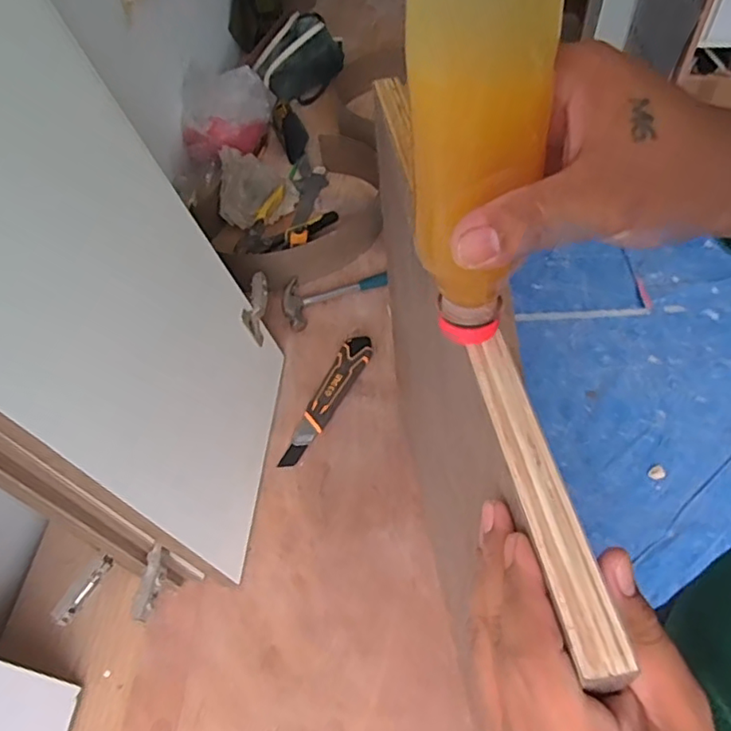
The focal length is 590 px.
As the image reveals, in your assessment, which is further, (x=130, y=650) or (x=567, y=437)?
(x=567, y=437)

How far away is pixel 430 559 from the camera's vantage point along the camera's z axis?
2.305ft

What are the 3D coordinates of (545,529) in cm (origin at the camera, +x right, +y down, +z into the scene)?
(7.1, 6.5, 23.4)

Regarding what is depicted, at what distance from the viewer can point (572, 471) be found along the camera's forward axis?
144.3 centimetres

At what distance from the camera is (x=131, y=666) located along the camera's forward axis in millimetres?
635

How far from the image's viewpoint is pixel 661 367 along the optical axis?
61.32 inches

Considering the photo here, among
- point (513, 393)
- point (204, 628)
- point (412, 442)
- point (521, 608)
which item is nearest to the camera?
point (521, 608)

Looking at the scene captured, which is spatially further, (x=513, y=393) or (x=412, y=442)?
(x=412, y=442)

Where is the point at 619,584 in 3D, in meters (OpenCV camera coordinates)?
(0.097, 0.083, 0.225)

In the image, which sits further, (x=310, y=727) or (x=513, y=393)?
(x=310, y=727)

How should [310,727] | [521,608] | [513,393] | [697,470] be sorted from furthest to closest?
1. [697,470]
2. [310,727]
3. [513,393]
4. [521,608]

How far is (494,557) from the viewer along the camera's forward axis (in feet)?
0.814

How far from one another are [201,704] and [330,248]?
0.655 meters

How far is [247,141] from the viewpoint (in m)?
1.173

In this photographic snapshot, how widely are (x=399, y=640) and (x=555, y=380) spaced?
3.572 feet

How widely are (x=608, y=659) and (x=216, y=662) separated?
535mm

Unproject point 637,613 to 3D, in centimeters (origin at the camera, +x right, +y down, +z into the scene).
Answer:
(10.3, 9.4, 22.5)

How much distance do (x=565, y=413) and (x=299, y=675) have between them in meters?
1.080

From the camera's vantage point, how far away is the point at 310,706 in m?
0.603

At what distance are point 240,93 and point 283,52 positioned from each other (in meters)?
0.276

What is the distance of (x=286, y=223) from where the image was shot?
108.7 centimetres

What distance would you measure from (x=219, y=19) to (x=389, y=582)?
1.329m

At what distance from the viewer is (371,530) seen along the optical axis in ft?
2.371
